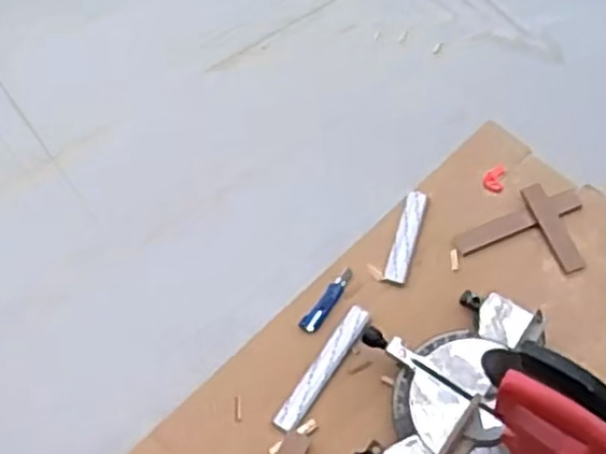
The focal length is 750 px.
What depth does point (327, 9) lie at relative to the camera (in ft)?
6.077

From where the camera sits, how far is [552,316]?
1.526 meters

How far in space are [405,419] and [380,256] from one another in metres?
0.353

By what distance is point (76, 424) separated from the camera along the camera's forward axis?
4.946 feet

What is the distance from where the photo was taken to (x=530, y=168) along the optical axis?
1610 millimetres

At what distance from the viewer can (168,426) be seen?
4.670 feet

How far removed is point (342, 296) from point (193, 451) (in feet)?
1.371

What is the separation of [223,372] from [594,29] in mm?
1450

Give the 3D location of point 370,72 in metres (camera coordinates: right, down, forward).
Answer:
(0.160, -0.364, 1.761)

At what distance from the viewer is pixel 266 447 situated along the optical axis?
1398mm

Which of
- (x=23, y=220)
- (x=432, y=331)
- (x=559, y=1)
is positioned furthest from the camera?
(x=559, y=1)

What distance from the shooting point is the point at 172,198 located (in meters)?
1.691

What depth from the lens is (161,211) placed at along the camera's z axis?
1.676 metres

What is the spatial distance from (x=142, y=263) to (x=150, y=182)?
0.190 m

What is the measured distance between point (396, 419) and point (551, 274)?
0.459 m

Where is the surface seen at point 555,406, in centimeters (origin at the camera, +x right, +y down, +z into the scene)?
(34.0, 24.1, 100.3)

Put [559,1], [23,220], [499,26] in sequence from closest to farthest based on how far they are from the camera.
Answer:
1. [23,220]
2. [499,26]
3. [559,1]

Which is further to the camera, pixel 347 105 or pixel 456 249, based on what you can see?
pixel 347 105

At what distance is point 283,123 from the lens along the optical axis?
1756mm

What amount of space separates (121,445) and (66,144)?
68.5 centimetres

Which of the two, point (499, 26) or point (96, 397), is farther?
point (499, 26)

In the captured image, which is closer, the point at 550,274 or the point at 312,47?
the point at 550,274

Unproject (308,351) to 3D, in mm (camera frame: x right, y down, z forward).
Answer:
(11, 246, 1485)
